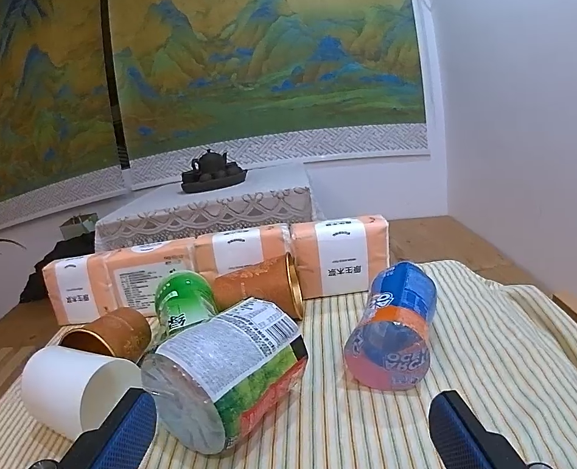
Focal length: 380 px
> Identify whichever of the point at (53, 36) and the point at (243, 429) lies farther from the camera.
The point at (53, 36)
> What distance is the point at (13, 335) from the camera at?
1.16 m
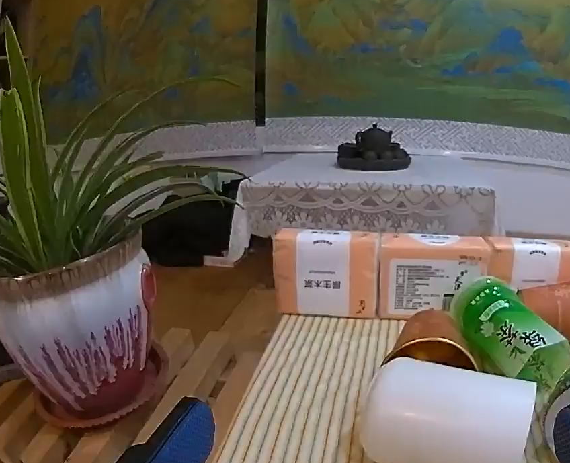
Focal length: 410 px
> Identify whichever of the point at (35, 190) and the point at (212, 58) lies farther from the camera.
The point at (212, 58)
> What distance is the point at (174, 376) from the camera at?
0.40 m
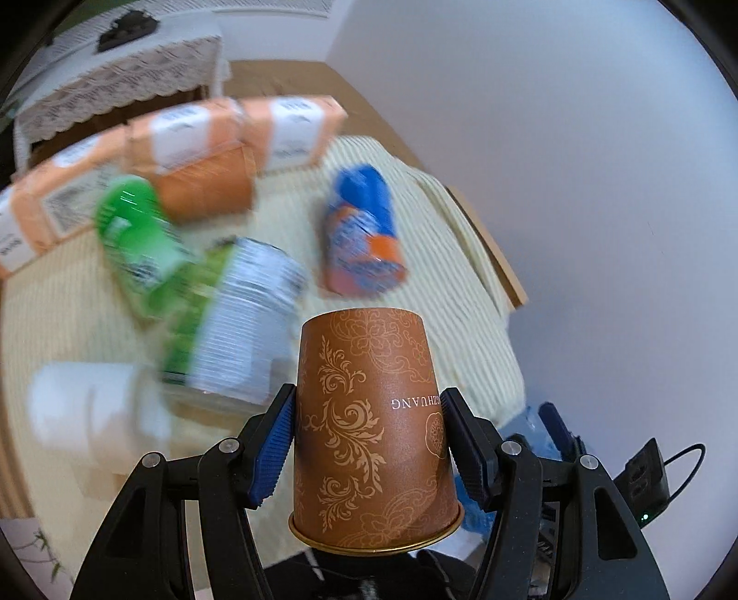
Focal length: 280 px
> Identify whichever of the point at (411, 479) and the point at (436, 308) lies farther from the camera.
The point at (436, 308)
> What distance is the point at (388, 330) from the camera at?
0.11 m
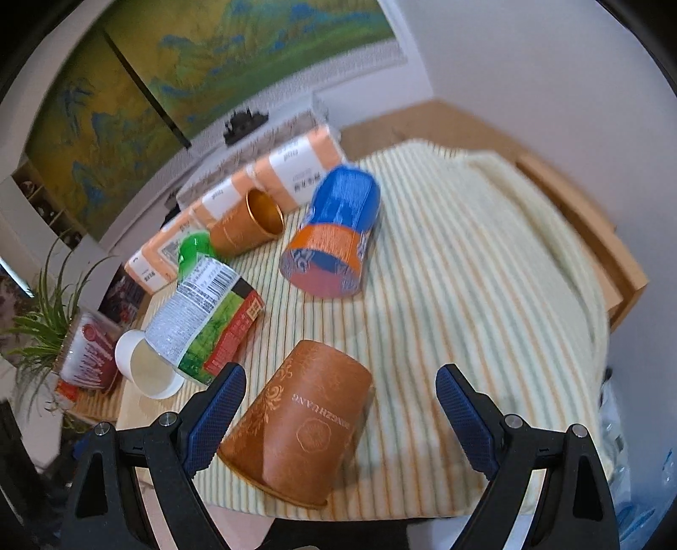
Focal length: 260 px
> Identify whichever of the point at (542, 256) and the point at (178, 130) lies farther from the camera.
The point at (178, 130)
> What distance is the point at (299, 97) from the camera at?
1.26 m
